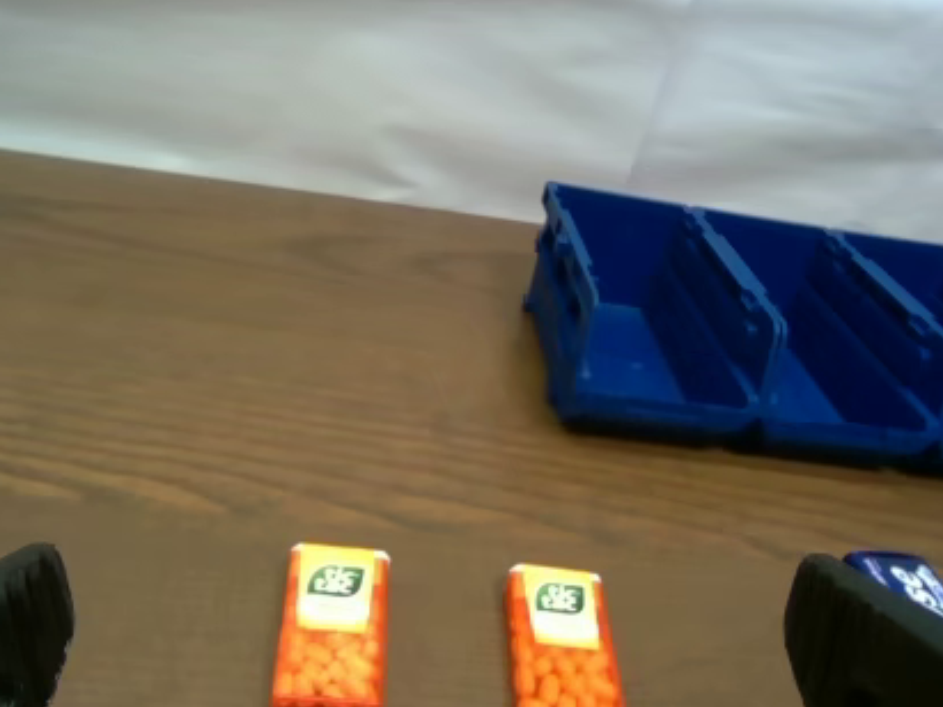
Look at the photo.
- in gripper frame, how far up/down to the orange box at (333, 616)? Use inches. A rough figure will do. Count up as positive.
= -6
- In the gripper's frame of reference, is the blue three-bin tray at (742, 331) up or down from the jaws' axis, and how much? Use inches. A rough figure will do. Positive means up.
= -4
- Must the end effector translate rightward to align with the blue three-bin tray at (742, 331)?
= Yes
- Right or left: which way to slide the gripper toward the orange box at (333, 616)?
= left
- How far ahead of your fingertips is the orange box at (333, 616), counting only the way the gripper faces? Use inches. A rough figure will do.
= 5
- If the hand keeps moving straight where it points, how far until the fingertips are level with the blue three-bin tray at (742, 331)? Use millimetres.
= 290
